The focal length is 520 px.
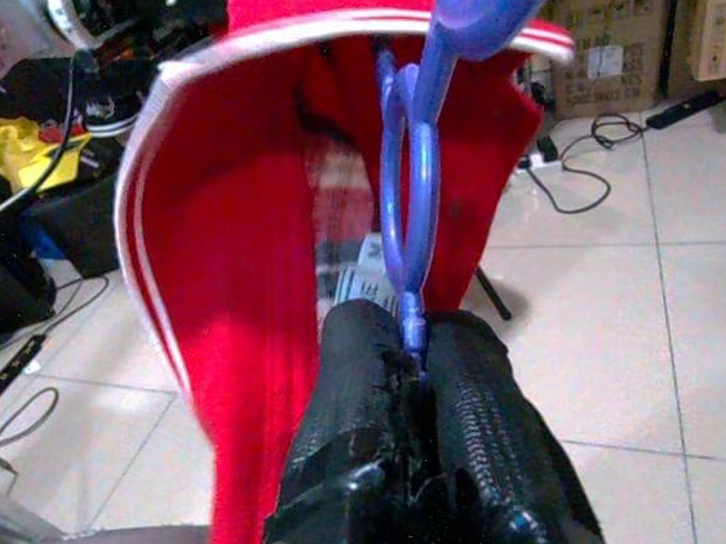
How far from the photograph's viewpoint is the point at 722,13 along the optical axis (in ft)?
3.670

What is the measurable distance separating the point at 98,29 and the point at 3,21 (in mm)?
60

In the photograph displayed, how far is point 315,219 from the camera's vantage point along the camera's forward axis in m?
0.167

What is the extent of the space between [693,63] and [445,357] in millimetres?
1484

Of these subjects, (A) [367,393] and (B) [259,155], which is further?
(B) [259,155]

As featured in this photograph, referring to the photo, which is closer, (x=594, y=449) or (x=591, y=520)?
(x=591, y=520)

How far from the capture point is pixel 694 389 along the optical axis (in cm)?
89.1

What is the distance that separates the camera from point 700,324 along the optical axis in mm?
961

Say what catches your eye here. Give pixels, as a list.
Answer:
- blue hanger (408, 221)

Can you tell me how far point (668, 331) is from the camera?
971mm

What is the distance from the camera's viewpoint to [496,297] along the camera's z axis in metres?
1.098

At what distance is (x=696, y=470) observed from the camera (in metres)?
0.811

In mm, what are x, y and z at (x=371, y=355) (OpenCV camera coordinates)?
(1, 12, 71)

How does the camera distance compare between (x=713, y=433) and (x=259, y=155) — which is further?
(x=713, y=433)

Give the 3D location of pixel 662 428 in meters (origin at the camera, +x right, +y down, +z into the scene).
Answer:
(0.507, 0.265, 0.867)

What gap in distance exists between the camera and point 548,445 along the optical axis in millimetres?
62

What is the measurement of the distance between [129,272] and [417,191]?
103 millimetres

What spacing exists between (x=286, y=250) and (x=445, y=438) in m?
0.106
